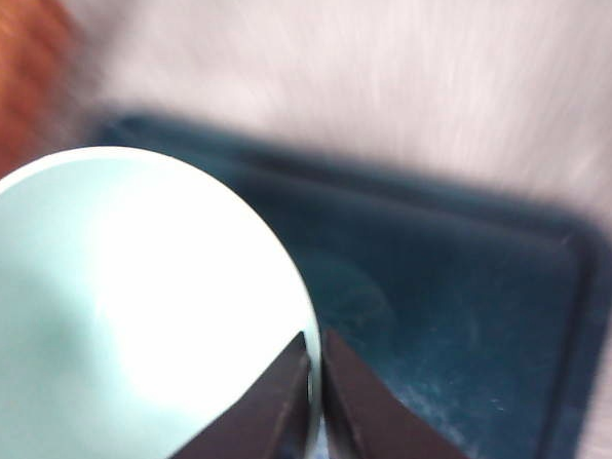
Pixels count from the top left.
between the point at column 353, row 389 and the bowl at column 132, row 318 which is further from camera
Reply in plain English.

The farther one is the bowl at column 132, row 318.

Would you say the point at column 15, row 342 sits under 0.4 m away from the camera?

yes

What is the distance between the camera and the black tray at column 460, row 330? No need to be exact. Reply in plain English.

Close to 0.20 m.

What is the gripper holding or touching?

The dark gripper appears to be holding the rim of a pale, mint-white round dish.

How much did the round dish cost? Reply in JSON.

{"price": null, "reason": "can't tell from the photo"}

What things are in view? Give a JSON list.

["pale mint round dish", "dark blue tray-like object", "dark gripper", "orange-brown object", "greyish surface"]

